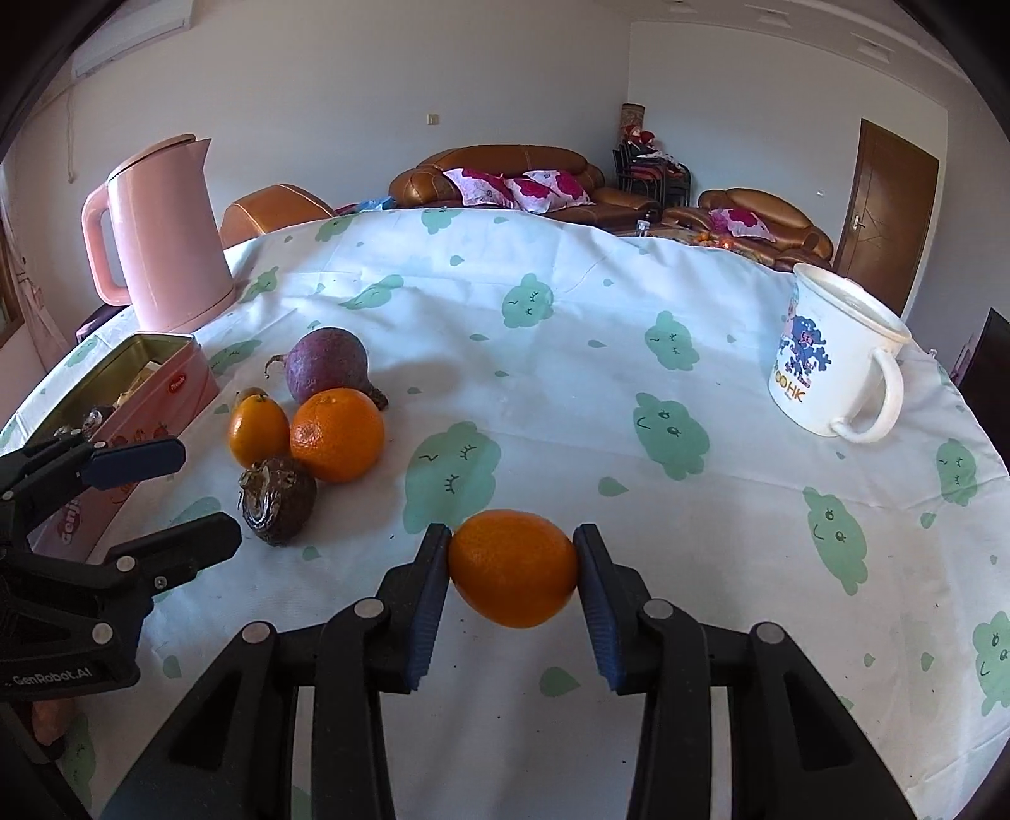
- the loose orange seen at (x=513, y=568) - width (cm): 3.8
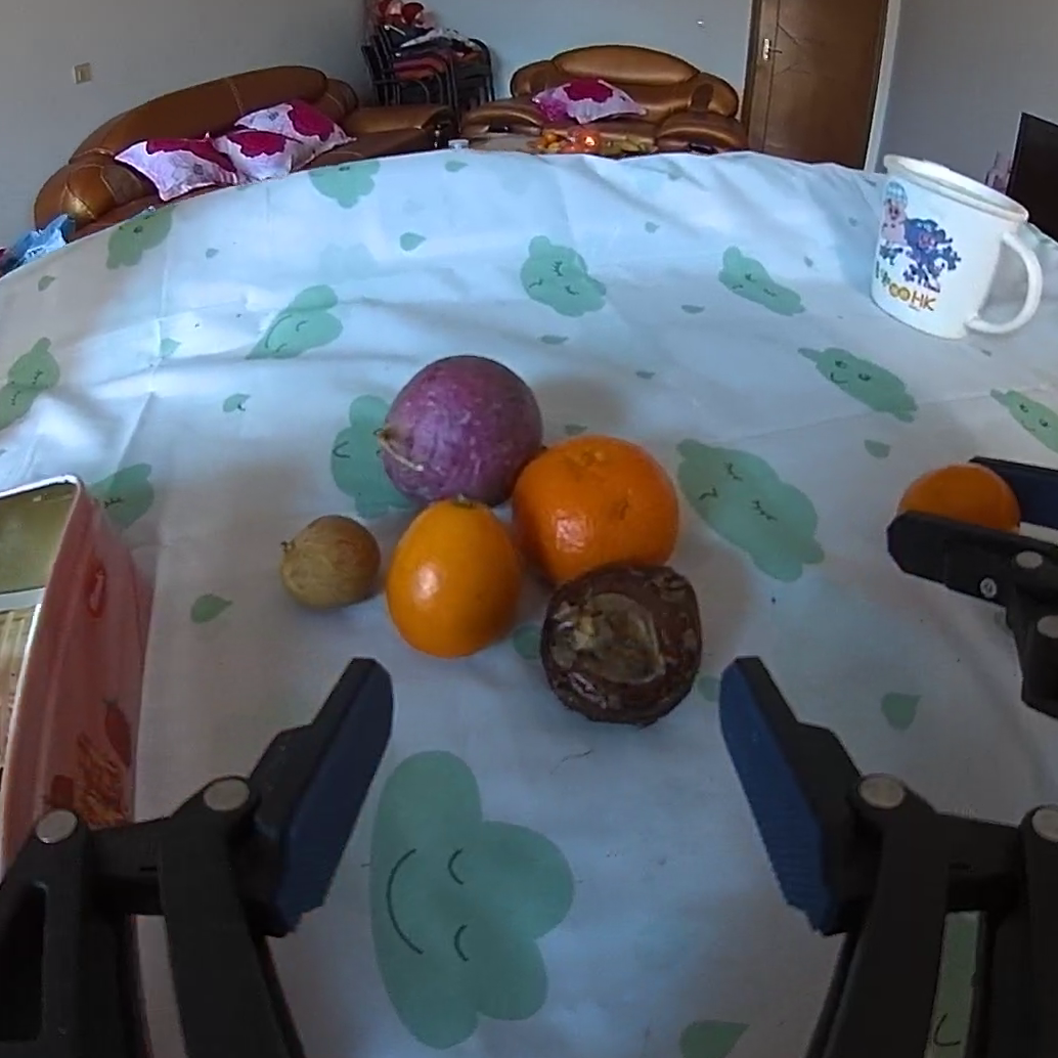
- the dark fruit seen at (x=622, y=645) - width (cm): 3.8
